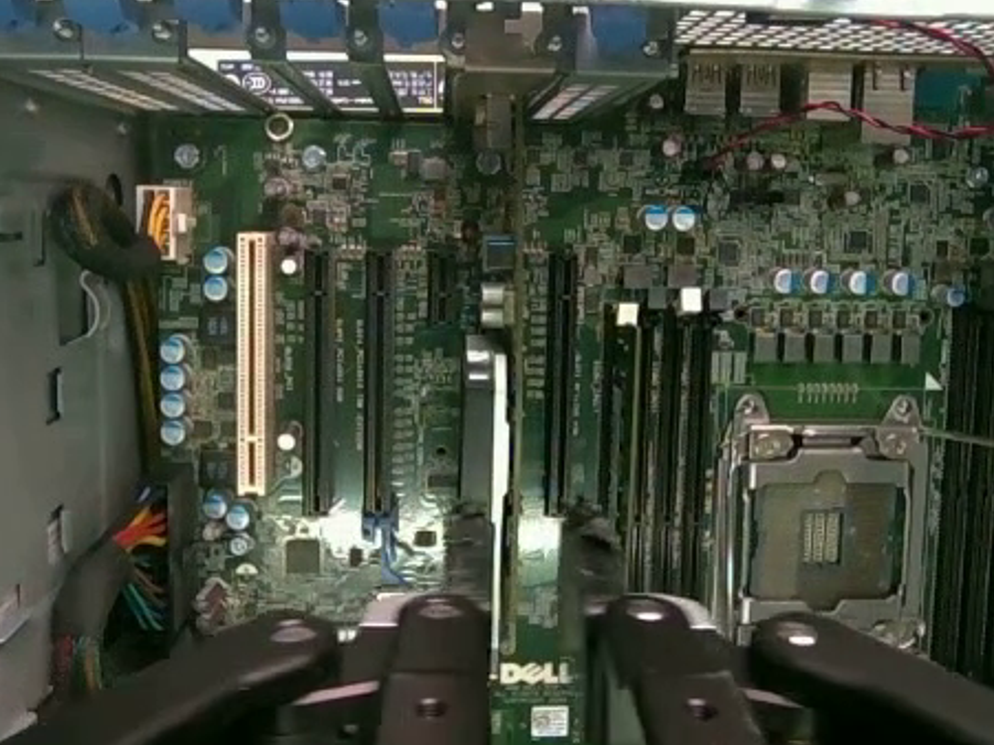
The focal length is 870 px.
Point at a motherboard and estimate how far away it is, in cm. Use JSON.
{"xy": [646, 333], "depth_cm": 29.5}
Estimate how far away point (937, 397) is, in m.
0.306
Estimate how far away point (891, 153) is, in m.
0.296
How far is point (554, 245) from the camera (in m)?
0.296
